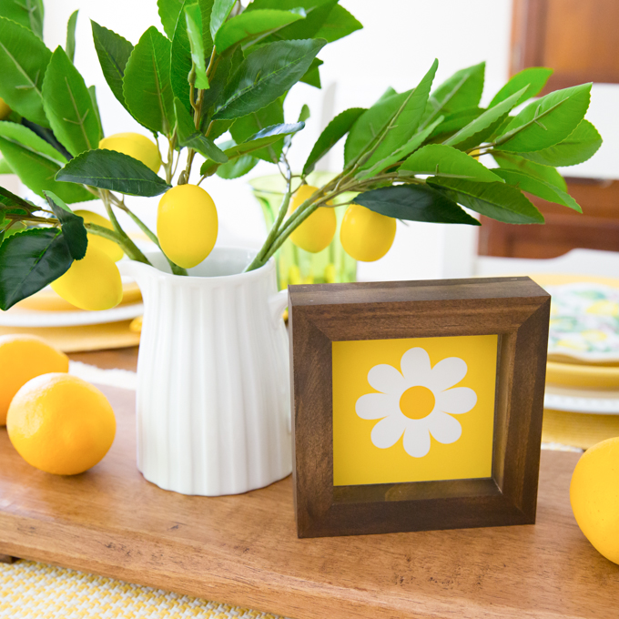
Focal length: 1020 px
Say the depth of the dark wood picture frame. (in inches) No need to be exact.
23
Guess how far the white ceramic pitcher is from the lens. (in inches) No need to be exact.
25
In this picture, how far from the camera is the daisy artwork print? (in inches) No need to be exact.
25
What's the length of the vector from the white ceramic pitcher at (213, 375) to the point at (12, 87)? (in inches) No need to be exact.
8
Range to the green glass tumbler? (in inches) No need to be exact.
35
